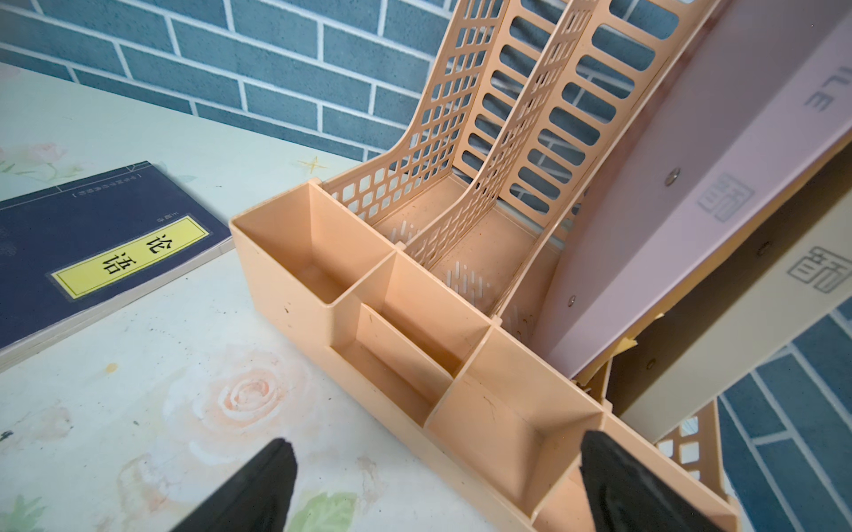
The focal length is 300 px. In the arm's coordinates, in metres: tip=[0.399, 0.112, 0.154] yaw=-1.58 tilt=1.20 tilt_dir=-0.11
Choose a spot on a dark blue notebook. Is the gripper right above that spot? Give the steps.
Dark blue notebook: at (99, 237)
Spot straight below the gripper: (373, 502)
Gap right in the image: about -0.239 m
Gap up in the image: about 0.149 m
Image right, in the arm's axes = (cos(yaw), sin(yaw)) = (cos(-1.58), sin(-1.58)) = (-0.009, -1.000)
Image up, in the arm's axes = (-sin(yaw), cos(yaw)) = (1.000, -0.009)
Move = gap right * image right + gap up * image up = -0.239 * (-0.009, -1.000) + 0.149 * (1.000, -0.009) = (0.151, 0.238) m
New position = tip + move = (0.399, 0.112) + (0.151, 0.238) = (0.550, 0.350) m
Distance to move = sqrt(0.151^2 + 0.238^2) = 0.282 m
Lined up (within 0.02 m)? 0.282 >= 0.02, so no
